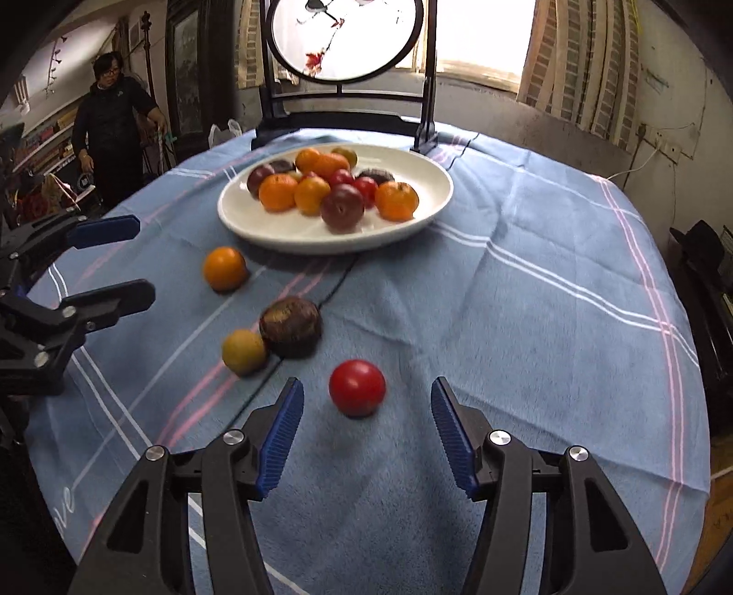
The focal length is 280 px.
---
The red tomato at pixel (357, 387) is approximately 3 centimetres in width.
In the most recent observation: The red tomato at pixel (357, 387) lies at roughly 14 centimetres from the camera.
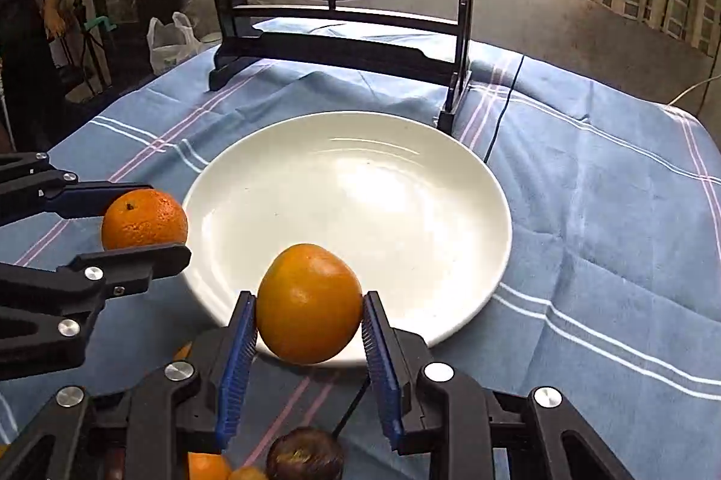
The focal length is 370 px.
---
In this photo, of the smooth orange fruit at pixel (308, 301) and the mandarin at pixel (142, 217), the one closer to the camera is the smooth orange fruit.
